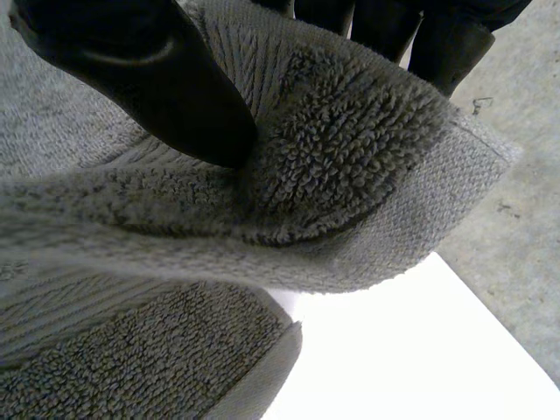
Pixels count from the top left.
Could you estimate how far the spot at pixel 427,335 is from the camera in millimetres? Roughly is fine. Reply in plain English.

It's 352 mm away.

Find the depth of the spot at pixel 531,182. Give it in millimetres. Roughly is fine. Reply in plain English.

Maybe 431 mm.

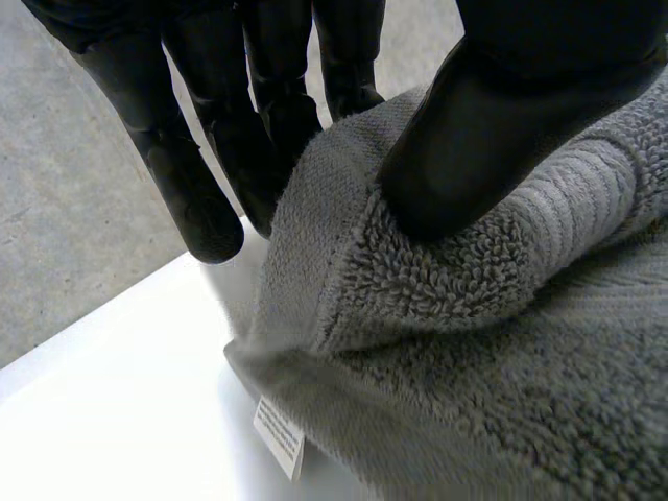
Could you estimate how far the spot at pixel 99,285 is from the camera in millimetres? Roughly is fine. Reply in plain English.

It's 533 mm away.

Find the depth of the spot at pixel 414,17. Give it in millimetres. Roughly is fine. Reply in plain English.

Maybe 748 mm.

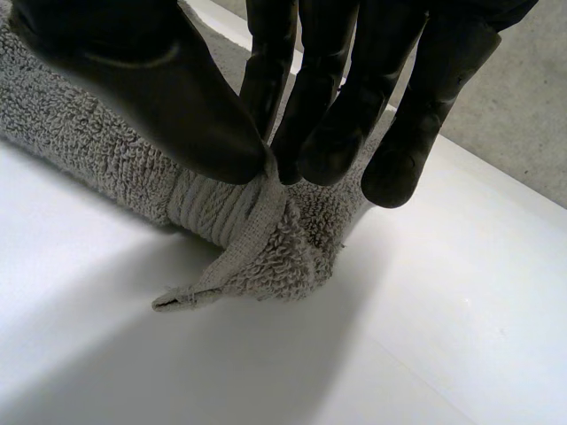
Could you estimate how far the spot at pixel 447,130 is from the camera in millimetres? Roughly is fine. Reply in plain English.

It's 601 mm away.

Find the depth of the spot at pixel 96,149. Give it in millimetres. Roughly is fine. Reply in plain English.

Maybe 201 mm.

